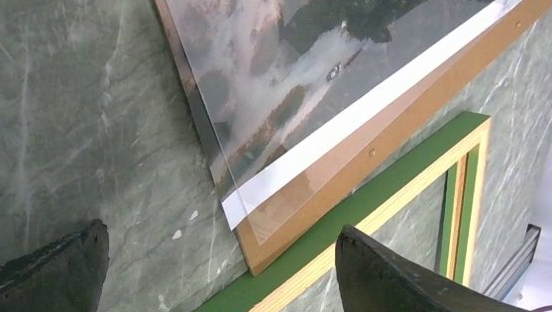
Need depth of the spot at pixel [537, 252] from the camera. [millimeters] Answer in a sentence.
Along the camera's viewing axis, the spot at pixel [537, 252] is 716 millimetres out.
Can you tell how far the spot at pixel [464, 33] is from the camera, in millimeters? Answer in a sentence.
Relative to the camera, the spot at pixel [464, 33] sits at a depth of 289 millimetres.
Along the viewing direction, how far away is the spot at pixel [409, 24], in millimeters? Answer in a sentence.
The depth of the spot at pixel [409, 24] is 240 millimetres.
